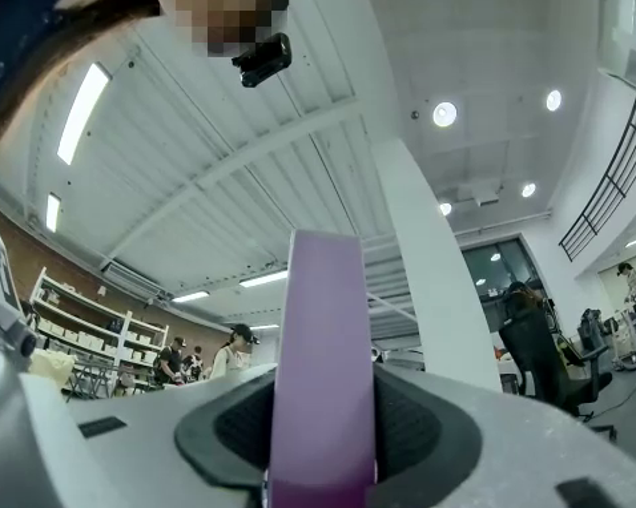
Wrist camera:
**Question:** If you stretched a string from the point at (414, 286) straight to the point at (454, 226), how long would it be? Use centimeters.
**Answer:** Roughly 637.9 centimeters in a straight line.

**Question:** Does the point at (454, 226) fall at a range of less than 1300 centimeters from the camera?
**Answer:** yes

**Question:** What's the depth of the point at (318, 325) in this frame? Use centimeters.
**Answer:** Somewhere near 8.9 centimeters.

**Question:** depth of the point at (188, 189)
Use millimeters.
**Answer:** About 1896 millimeters.

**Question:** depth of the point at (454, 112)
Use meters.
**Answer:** Maybe 3.027 meters.

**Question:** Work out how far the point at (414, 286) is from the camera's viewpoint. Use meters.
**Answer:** It's about 0.809 meters away.

